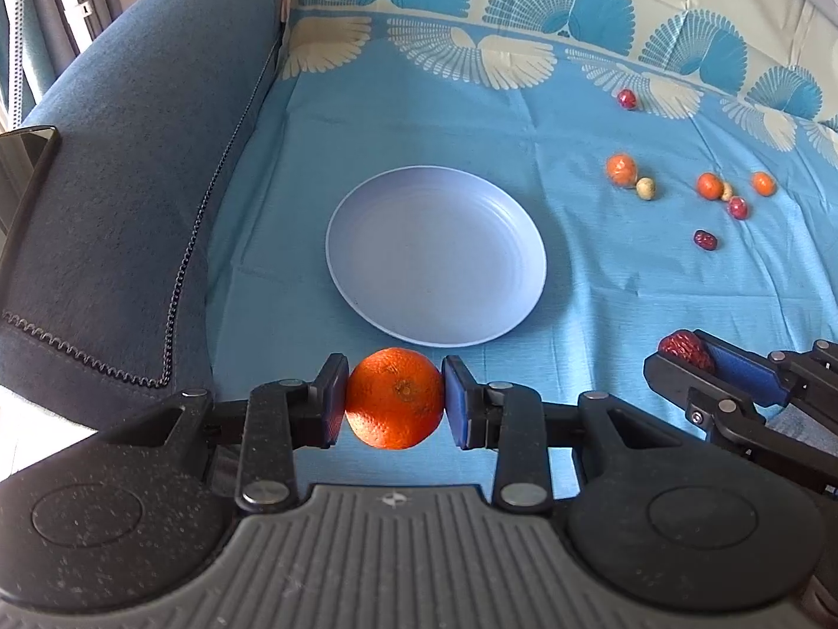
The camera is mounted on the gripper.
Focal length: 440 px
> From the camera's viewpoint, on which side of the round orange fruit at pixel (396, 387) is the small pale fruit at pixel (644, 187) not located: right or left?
left
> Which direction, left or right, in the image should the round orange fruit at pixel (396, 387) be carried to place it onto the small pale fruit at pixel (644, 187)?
right
